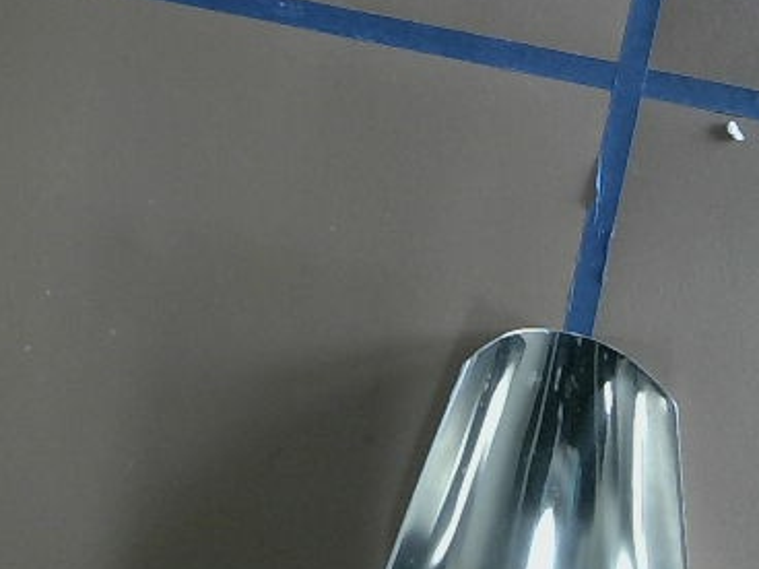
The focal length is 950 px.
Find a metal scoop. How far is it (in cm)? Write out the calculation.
Position in the image: (537, 563)
Opposite edges: (409, 504), (681, 504)
Apparent size = 681 - 409 = 272 px
True size ≈ 8.8 cm
Depth = focal length · true size / apparent size = 950 · 8.8 / 272 = 30.7 cm
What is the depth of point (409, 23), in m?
0.330
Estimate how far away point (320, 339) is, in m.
0.326
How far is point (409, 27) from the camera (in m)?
0.330
